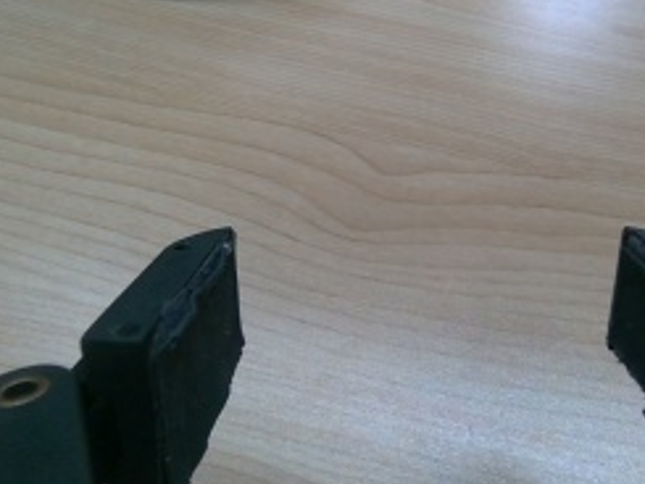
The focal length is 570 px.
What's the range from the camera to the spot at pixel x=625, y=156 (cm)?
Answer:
18.9 cm
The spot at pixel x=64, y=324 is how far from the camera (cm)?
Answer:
17.0 cm
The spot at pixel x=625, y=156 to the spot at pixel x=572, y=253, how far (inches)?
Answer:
1.9 in
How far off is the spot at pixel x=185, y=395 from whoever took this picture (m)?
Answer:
0.076 m
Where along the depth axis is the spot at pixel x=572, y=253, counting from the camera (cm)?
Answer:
16.9 cm
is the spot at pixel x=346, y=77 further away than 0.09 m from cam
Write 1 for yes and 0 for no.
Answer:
1
